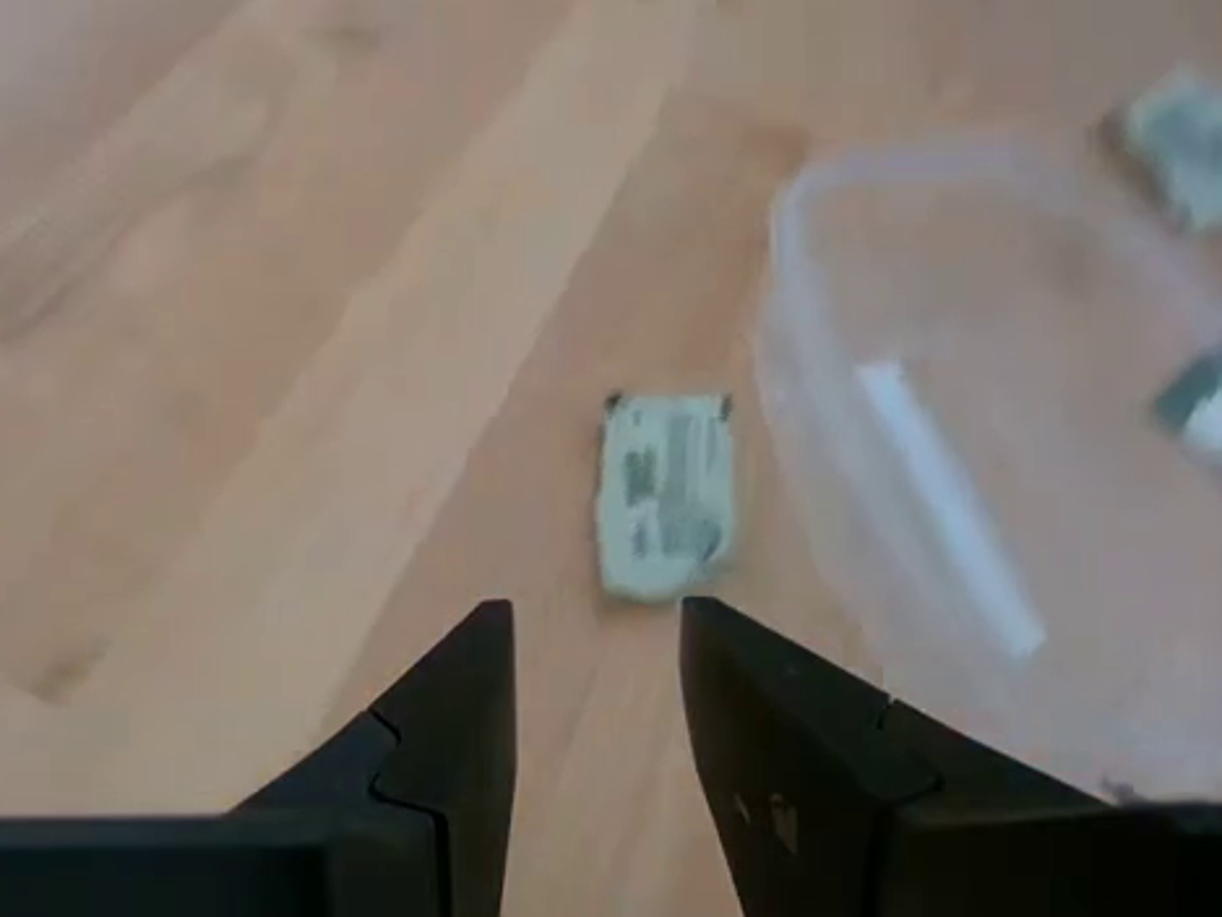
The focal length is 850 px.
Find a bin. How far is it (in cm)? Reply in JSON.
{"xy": [1030, 524], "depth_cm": 20.9}
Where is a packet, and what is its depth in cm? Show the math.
Position in the image: (665, 496)
Edge pixels: (597, 497), (733, 497)
Apparent span = 733 - 597 = 136 px
Physical span ≈ 3.3 cm
Distance = focal length × physical span / apparent span = 850 × 3.3 / 136 = 20.6 cm
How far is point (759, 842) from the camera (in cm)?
8.1
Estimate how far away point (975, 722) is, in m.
0.18
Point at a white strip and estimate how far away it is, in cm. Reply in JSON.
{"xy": [949, 509], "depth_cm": 20.7}
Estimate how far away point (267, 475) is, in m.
0.20
